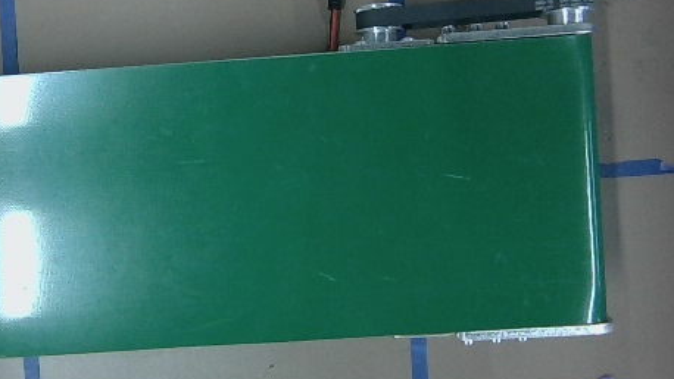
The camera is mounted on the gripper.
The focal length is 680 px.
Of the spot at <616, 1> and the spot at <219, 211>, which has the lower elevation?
spot at <616, 1>
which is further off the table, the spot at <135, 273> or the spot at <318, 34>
spot at <135, 273>
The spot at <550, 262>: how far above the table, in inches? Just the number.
2.6
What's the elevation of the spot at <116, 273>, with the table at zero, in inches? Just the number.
2.6
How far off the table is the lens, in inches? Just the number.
16.6
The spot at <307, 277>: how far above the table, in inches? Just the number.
2.6
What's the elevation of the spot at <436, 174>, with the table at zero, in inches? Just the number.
2.6
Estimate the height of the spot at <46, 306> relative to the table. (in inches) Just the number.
2.6
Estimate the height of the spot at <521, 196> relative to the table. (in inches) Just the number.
2.6
